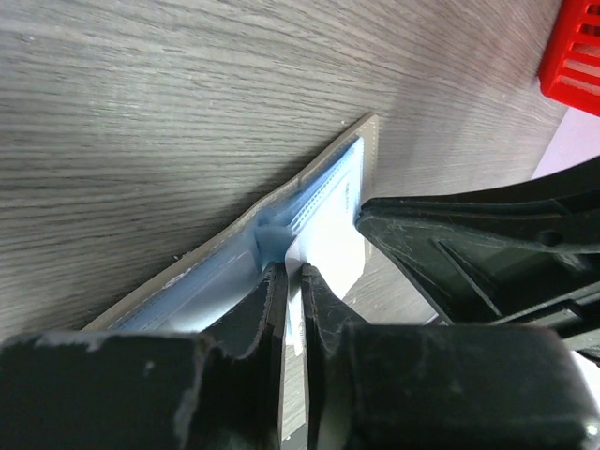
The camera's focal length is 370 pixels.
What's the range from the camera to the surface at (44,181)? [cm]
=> around 8.4 centimetres
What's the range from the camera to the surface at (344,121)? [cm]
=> around 15.7 centimetres
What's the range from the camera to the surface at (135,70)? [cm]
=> around 8.7 centimetres
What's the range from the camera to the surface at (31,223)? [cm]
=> around 8.5 centimetres
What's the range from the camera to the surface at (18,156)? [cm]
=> around 7.8 centimetres
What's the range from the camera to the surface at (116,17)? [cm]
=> around 8.0 centimetres
